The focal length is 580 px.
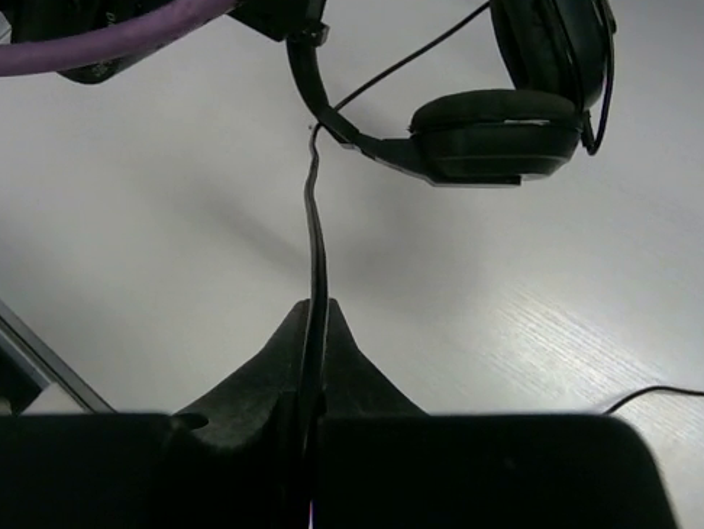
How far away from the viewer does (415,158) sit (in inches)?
12.09

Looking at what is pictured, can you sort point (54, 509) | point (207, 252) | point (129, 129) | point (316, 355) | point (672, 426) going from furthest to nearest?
point (129, 129) > point (207, 252) > point (672, 426) > point (316, 355) > point (54, 509)

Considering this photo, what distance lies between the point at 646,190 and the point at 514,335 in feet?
0.568

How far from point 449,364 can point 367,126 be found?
0.226m

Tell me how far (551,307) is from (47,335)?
0.420m

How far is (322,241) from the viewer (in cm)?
48.4

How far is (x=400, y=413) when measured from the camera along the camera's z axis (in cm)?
7.6

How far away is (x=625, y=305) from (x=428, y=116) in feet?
0.865

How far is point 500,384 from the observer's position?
17.55 inches

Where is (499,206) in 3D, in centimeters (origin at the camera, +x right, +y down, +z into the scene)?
(12.6, -5.0, 49.2)

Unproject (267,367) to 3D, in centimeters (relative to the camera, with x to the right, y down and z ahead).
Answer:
(-1.4, 1.7, 9.7)

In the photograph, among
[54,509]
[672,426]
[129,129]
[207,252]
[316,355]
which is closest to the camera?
[54,509]

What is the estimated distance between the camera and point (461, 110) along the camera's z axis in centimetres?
28.4

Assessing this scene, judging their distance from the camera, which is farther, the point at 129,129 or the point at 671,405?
the point at 129,129

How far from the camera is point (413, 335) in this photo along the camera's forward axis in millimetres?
462

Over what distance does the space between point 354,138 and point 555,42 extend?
0.380ft

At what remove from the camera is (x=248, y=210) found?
0.506 m

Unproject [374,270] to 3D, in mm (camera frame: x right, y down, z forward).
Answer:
(19, 5, 481)

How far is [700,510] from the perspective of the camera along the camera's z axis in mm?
410

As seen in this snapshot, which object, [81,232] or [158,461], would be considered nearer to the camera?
[158,461]

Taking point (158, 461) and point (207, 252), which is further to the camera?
point (207, 252)

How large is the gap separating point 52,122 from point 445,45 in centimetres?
39.4

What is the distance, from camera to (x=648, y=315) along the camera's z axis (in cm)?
45.5
